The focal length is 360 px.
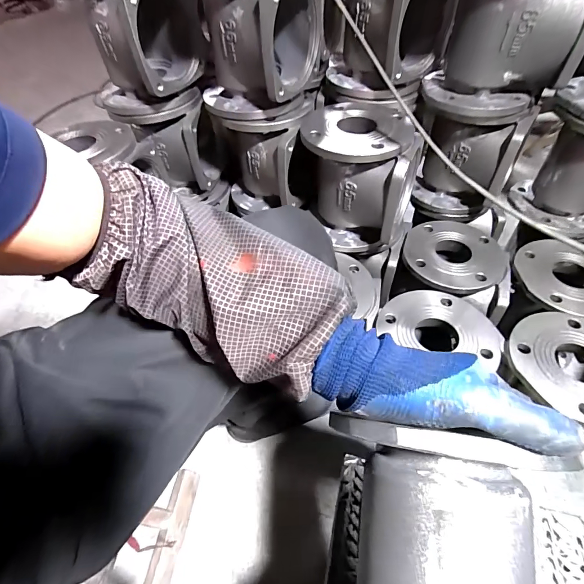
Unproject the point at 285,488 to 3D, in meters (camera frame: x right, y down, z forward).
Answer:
(-0.011, 0.329, 0.600)

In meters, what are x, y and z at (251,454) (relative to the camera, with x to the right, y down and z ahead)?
(-0.071, 0.288, 0.636)

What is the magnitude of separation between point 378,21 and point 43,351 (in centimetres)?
65.4

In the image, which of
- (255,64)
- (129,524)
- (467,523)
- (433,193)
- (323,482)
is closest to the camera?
(467,523)

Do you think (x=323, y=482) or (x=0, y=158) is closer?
(x=0, y=158)

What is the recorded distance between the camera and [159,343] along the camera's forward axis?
30.3cm

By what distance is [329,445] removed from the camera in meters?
0.635

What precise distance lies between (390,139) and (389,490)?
0.480m

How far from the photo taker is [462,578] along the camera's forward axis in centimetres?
21.9

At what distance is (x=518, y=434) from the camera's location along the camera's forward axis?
195 mm

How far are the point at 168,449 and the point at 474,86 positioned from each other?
0.667 meters

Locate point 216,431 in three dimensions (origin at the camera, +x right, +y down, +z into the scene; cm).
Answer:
(-14.0, 25.8, 66.1)

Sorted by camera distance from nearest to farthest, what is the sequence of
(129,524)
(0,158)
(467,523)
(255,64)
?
(0,158), (467,523), (129,524), (255,64)

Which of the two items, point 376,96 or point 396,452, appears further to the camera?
point 376,96

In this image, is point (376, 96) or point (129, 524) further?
point (376, 96)

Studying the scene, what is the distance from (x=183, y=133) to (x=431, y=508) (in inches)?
26.81

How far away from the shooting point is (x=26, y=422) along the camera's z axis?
288mm

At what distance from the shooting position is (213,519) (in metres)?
0.582

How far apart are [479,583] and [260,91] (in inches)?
25.75

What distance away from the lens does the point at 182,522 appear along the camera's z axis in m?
0.551

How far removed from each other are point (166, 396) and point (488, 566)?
0.836 ft

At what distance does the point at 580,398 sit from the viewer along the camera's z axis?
47.3 cm

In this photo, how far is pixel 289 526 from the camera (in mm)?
566
